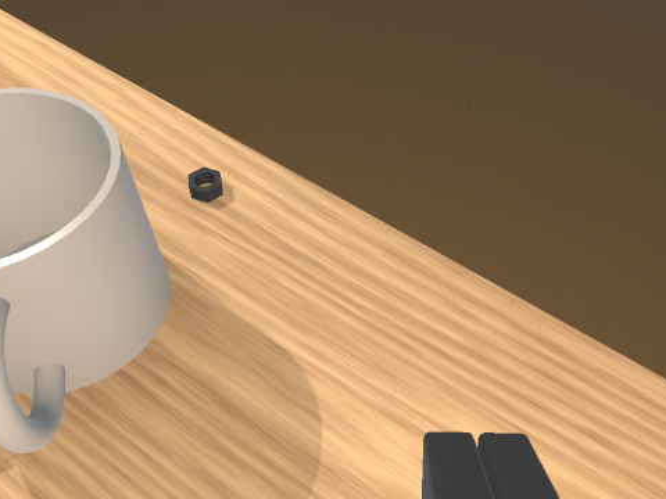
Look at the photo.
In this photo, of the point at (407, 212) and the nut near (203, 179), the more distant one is the point at (407, 212).
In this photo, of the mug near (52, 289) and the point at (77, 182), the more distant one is the point at (77, 182).
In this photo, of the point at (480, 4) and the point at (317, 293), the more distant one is the point at (480, 4).
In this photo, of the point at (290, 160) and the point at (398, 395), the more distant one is the point at (290, 160).
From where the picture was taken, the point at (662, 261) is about 122 cm away.
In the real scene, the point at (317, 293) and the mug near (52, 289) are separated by 11 cm, point to point.
